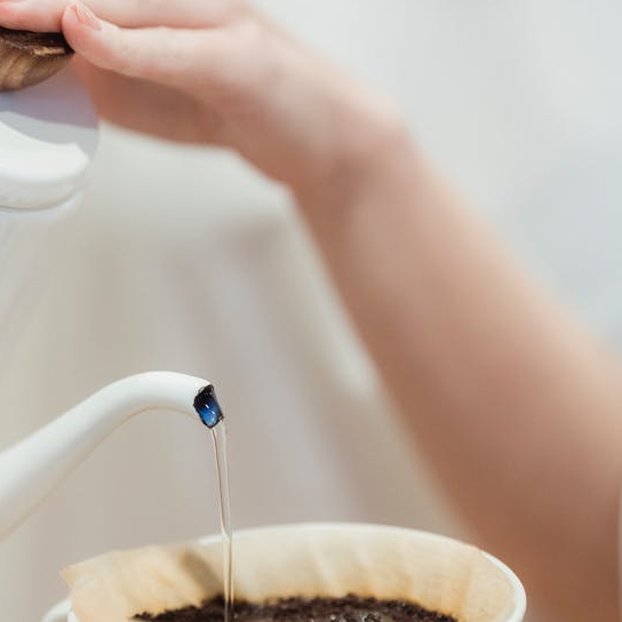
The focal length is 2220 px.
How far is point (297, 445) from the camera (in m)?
0.85
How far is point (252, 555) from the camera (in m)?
0.60
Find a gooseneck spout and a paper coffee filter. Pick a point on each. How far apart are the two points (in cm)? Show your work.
Gooseneck spout: pixel (12, 479), depth ≈ 59.3 cm
Paper coffee filter: pixel (282, 577), depth ≈ 60.0 cm
Difference in the image plane ≈ 7.8 cm
Depth difference = 60.0 - 59.3 = 0.7 cm
Distance = sqrt(difference in the image plane^2 + depth difference^2) = sqrt(7.8^2 + 0.7^2) = 7.8 cm
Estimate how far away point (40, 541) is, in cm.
85.0
